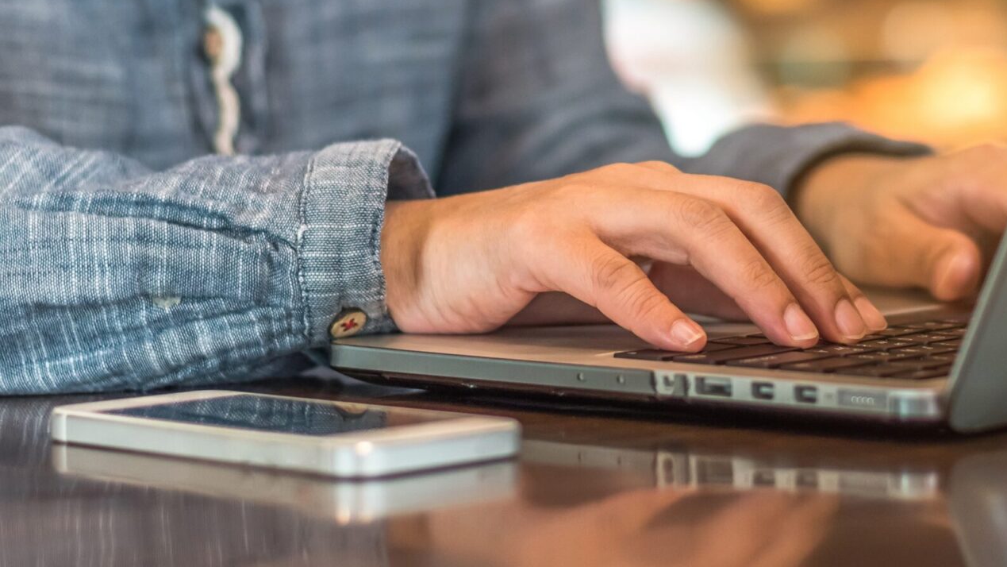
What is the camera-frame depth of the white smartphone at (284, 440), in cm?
92.7
